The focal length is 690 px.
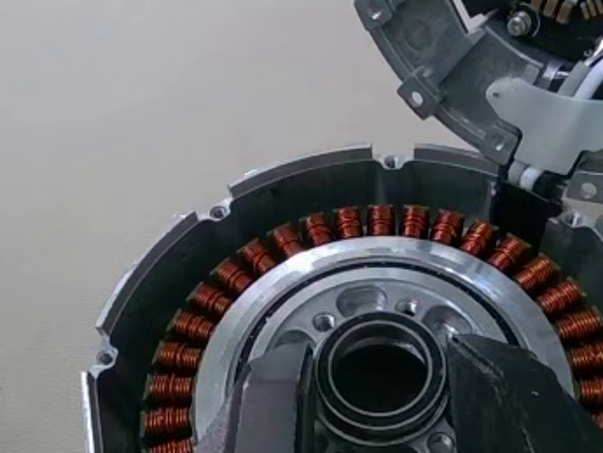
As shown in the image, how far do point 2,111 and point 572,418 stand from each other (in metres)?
0.177

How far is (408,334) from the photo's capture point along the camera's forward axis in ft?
0.339

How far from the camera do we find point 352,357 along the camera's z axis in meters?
0.105

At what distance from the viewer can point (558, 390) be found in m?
0.078

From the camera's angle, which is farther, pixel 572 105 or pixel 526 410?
pixel 572 105

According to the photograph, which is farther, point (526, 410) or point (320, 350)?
point (320, 350)

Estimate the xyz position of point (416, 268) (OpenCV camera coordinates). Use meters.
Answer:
(0.019, 0.007, 0.111)

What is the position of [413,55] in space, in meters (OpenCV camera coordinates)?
(0.019, -0.029, 0.121)

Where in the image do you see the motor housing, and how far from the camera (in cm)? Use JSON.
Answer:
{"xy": [168, 394], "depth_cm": 10.3}

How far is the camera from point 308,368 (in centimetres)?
9.1

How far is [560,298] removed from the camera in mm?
106

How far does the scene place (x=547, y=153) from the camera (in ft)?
0.372

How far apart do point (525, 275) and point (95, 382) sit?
0.224ft

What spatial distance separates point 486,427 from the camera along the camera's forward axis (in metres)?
0.081

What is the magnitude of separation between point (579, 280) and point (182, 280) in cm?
6.4

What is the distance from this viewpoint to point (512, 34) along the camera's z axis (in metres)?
0.113
